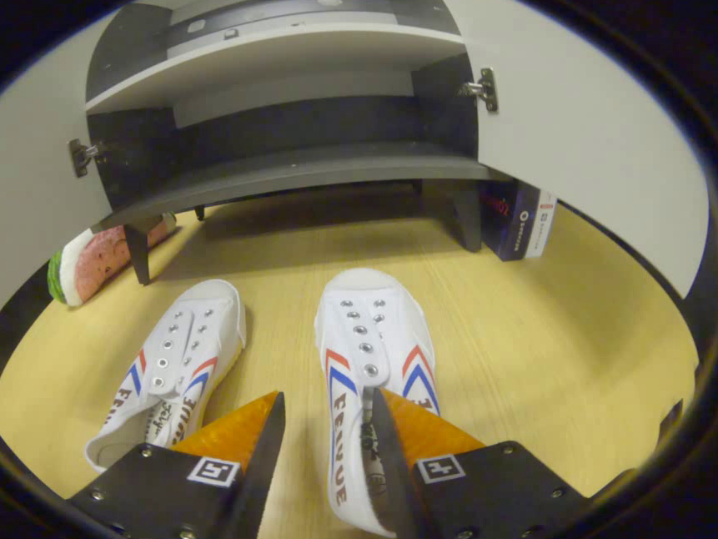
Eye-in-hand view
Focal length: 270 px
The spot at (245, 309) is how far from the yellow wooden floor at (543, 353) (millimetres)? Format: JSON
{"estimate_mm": 292}
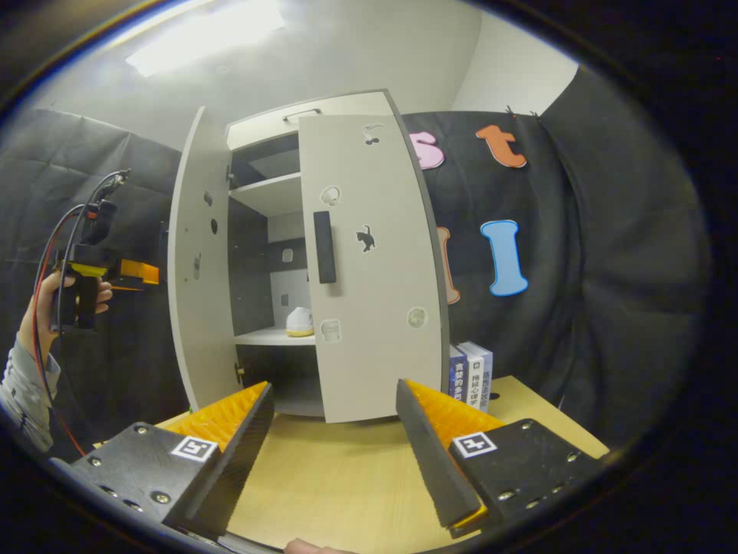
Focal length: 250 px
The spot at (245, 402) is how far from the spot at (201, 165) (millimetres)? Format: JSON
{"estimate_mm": 567}
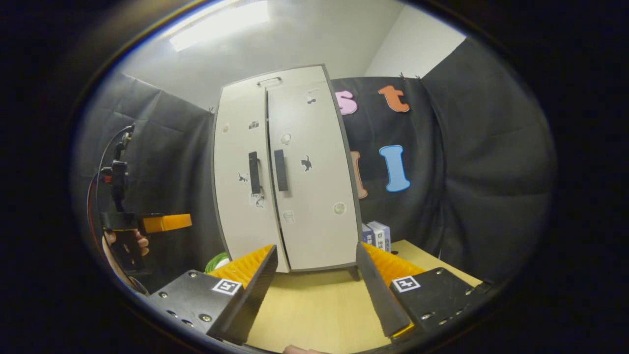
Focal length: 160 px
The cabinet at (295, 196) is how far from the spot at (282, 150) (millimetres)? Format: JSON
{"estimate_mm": 180}
